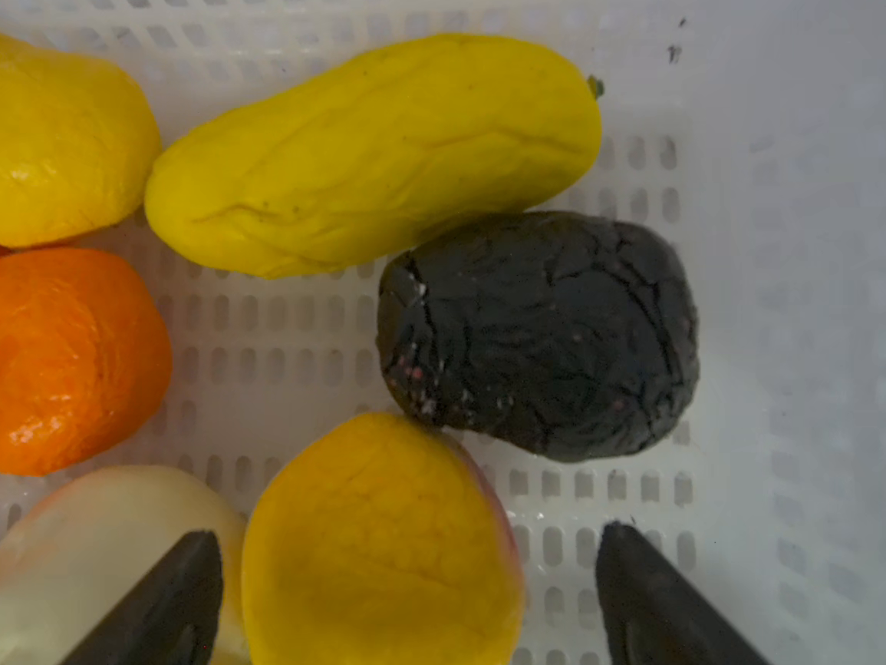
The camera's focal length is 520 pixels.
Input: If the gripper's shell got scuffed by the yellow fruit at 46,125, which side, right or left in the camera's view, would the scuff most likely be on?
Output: left
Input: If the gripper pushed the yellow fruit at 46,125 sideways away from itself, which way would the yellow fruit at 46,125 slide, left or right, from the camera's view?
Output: left
